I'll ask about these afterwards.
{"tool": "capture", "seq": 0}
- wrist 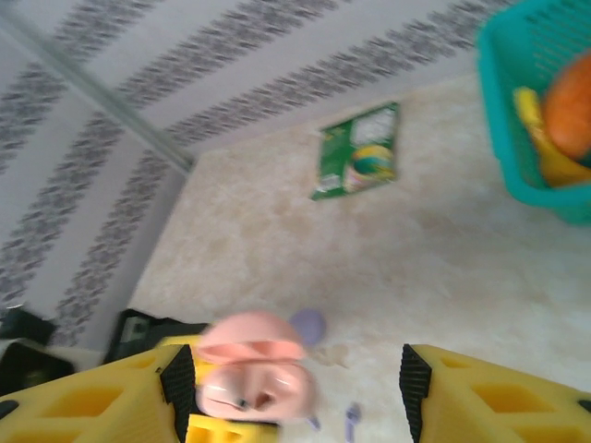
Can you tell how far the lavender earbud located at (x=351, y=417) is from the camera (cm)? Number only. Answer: 36.4
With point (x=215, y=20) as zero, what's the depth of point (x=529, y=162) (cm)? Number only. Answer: -23.8
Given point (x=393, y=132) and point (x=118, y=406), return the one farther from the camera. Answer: point (x=393, y=132)
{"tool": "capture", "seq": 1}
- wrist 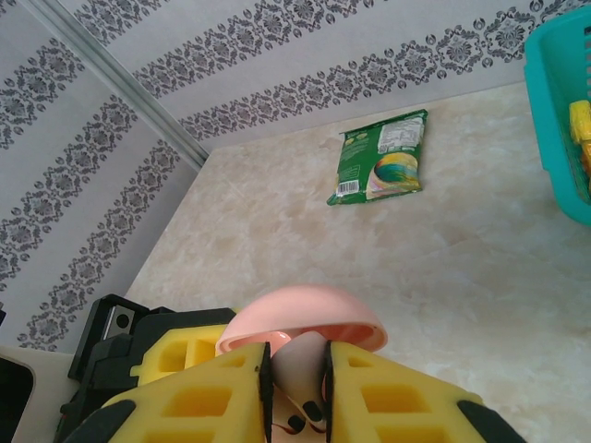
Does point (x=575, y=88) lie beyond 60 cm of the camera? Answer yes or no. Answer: no
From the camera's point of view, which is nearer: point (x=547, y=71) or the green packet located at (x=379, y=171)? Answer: point (x=547, y=71)
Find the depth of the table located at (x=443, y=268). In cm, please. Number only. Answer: 39.4
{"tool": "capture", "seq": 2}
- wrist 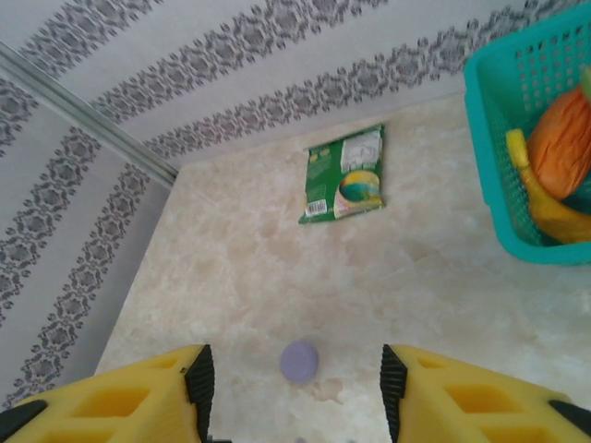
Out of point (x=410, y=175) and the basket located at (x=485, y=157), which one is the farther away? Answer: point (x=410, y=175)
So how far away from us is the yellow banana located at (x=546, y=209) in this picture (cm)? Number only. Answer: 33.4
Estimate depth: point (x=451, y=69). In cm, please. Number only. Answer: 49.3
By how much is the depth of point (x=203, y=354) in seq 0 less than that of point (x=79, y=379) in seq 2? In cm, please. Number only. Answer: 57.5
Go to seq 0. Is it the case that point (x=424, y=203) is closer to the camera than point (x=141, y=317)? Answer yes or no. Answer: no
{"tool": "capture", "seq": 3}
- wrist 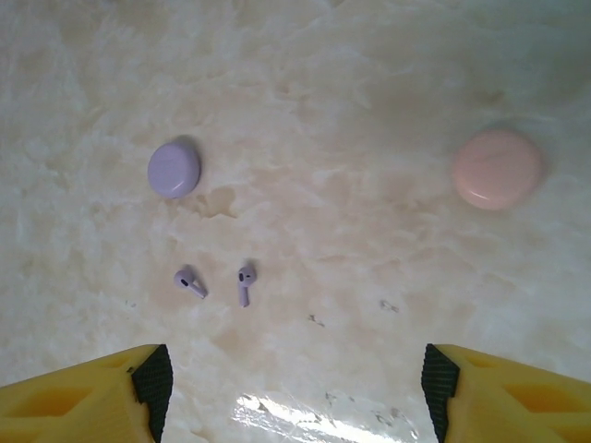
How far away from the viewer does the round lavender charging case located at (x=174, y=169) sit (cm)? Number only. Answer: 30.8
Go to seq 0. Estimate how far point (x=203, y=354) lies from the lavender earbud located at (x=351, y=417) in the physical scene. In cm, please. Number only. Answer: 26.9
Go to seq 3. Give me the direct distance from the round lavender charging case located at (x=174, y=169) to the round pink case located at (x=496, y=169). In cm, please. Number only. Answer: 24.1
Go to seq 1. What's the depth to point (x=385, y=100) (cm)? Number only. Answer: 59.5
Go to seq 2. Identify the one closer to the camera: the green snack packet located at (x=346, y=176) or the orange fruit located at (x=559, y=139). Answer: orange fruit
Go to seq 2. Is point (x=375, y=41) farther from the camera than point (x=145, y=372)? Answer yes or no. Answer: yes
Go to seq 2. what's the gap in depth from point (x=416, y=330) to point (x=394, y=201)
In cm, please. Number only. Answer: 9.8
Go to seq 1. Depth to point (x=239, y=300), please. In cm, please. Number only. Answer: 53.7
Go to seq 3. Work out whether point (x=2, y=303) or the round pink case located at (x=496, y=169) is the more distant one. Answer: point (x=2, y=303)
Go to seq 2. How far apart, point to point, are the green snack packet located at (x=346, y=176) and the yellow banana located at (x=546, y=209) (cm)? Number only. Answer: 25.7
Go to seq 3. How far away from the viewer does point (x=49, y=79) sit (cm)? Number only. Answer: 42.0
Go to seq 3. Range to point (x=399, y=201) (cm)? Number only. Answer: 25.2
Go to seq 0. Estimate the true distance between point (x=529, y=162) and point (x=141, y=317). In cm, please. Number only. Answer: 34.7
